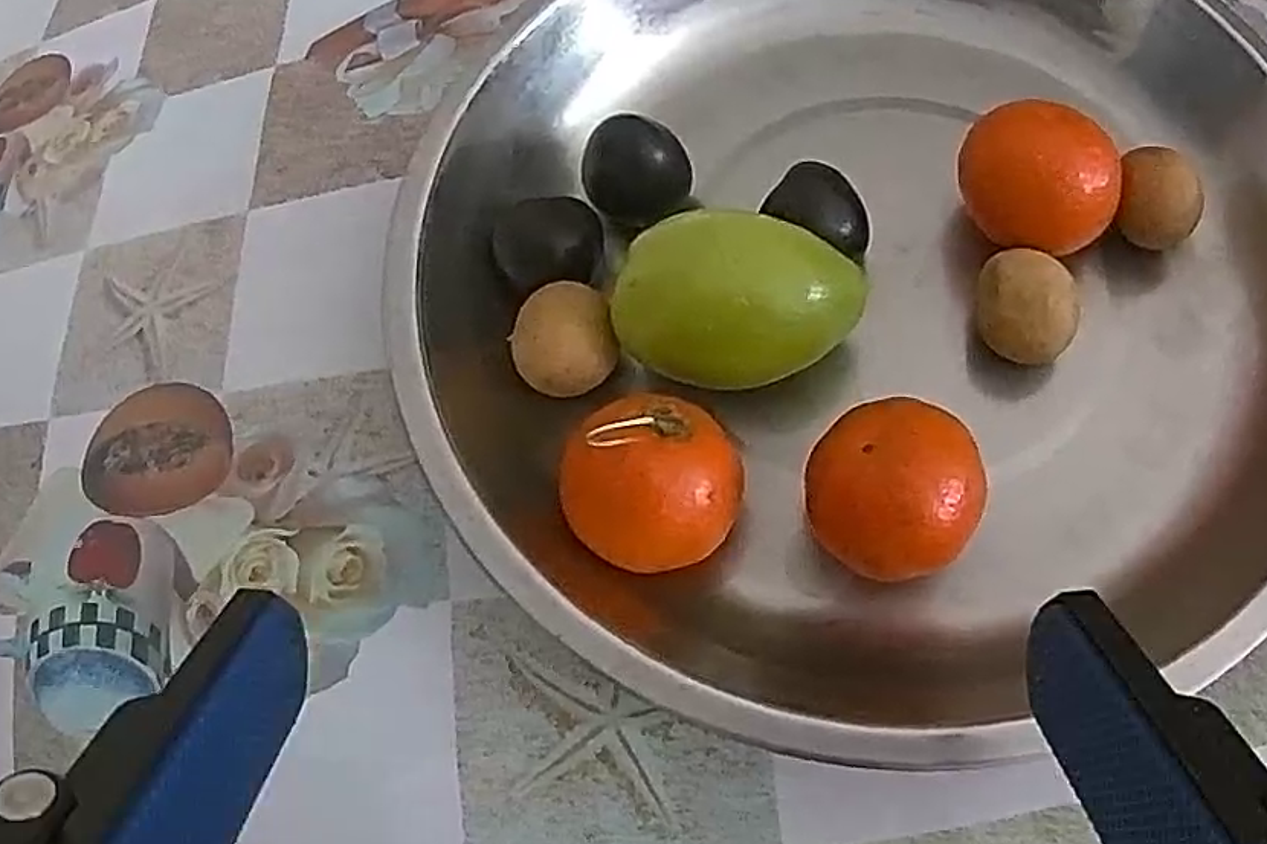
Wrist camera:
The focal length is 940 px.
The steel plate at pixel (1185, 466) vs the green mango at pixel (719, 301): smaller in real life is the green mango.
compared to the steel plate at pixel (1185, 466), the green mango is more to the left in this shot.
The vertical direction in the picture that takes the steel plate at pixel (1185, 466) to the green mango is up.
